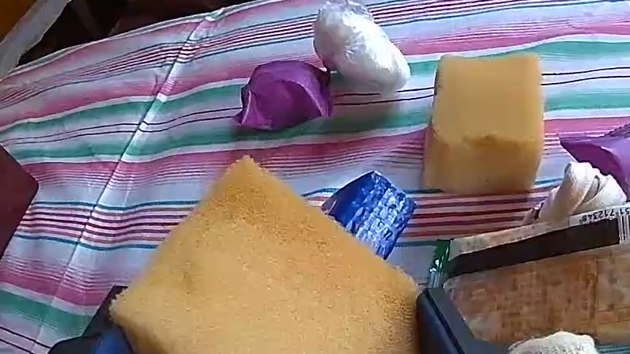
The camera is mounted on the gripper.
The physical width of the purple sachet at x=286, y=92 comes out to 5 centimetres.
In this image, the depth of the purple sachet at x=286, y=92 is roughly 27 centimetres.
